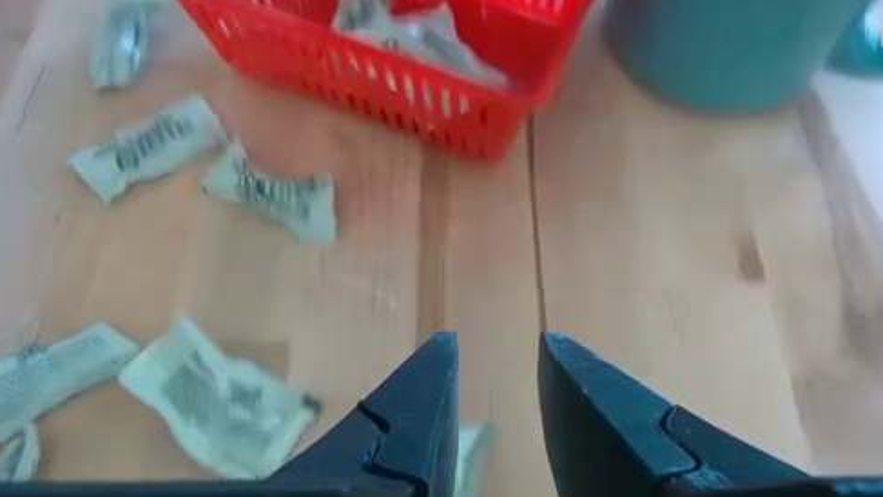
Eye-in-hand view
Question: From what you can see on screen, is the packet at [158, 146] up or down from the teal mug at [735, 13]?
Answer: down

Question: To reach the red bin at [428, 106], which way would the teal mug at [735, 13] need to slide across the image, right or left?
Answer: left

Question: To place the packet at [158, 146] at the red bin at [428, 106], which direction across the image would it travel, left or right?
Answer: right

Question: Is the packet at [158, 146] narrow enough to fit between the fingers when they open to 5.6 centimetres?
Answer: yep

